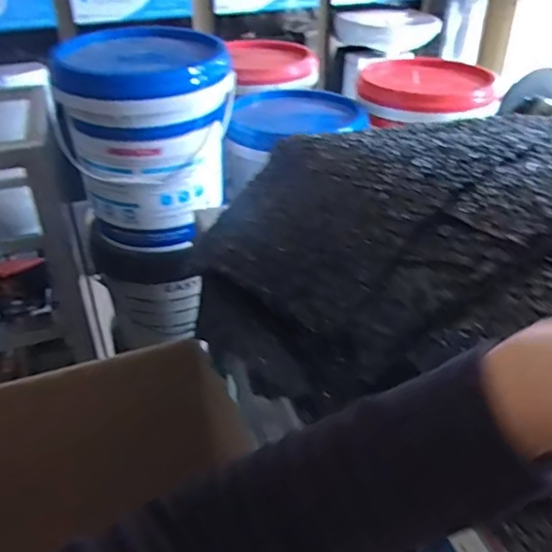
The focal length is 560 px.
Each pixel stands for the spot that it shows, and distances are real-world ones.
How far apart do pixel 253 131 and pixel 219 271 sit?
781 millimetres

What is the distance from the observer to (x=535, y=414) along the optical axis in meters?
0.205

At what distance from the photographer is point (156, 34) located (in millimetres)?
1025

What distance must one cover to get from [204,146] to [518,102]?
4.043 feet

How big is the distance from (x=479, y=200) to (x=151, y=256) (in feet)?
2.554

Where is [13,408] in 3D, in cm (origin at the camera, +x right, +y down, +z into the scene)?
(-32.6, 16.4, 69.4)

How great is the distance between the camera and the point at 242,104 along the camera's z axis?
1.251 metres

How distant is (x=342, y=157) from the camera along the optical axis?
0.554 metres

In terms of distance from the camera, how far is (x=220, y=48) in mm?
1114

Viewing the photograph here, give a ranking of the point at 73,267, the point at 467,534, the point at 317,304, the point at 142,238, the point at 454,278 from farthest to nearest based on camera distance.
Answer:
the point at 73,267 > the point at 142,238 > the point at 467,534 > the point at 317,304 > the point at 454,278

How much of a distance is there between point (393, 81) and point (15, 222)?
1538 millimetres

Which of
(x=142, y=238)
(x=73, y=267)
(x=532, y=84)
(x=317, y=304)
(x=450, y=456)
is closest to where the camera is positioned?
(x=450, y=456)

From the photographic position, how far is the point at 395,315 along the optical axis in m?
0.391

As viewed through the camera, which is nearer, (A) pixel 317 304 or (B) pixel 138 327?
(A) pixel 317 304

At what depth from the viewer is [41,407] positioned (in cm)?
70.0

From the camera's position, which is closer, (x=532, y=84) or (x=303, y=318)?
(x=303, y=318)

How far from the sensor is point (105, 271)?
1.138 m

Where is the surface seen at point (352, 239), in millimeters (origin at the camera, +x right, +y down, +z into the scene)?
(60, -29, 439)

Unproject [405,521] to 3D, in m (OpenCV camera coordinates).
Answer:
(0.060, 0.115, 0.261)

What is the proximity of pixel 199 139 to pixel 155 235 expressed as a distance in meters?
0.204

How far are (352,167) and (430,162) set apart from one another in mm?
73

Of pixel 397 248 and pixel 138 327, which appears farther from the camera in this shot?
pixel 138 327

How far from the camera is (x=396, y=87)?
52.63 inches
